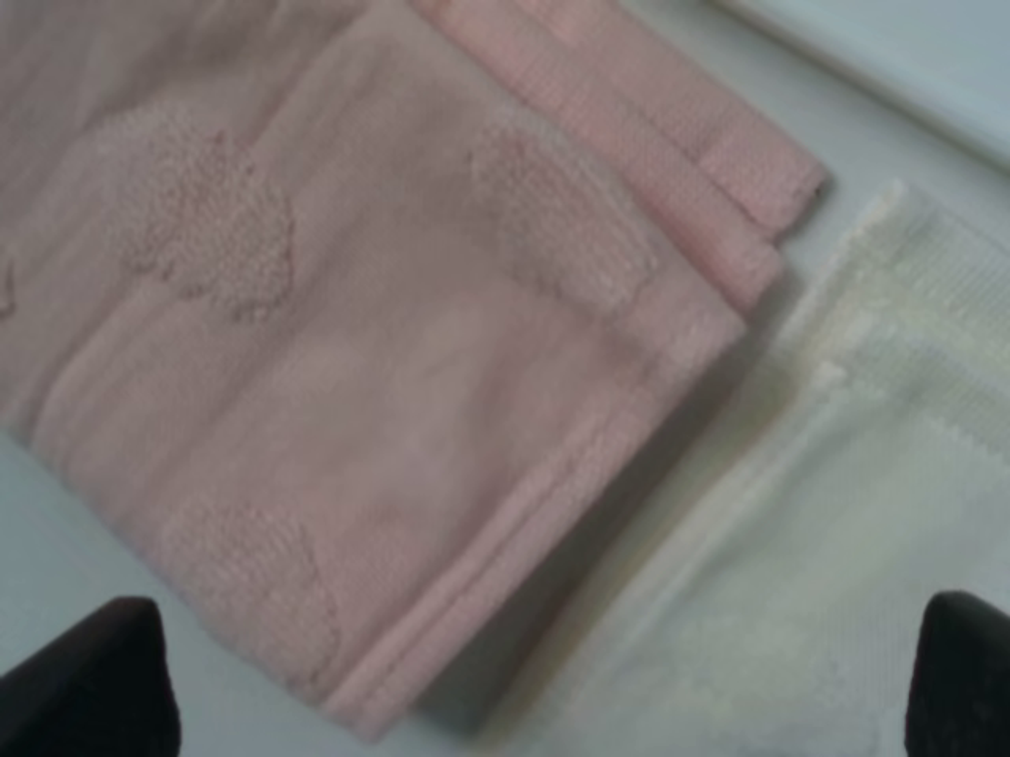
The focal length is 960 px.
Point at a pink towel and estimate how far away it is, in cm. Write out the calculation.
Location: (344, 331)
Opposite edges: (33, 65), (560, 535)
Apparent size = sqrt((560 - 33)**2 + (535 - 65)**2) = 706 px
Real size ~ 12.5 cm
Depth = focal length * real size / apparent size = 960 * 12.5 / 706 = 17.0 cm
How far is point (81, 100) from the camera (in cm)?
17.2
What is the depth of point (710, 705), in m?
0.172
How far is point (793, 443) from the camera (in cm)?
16.6
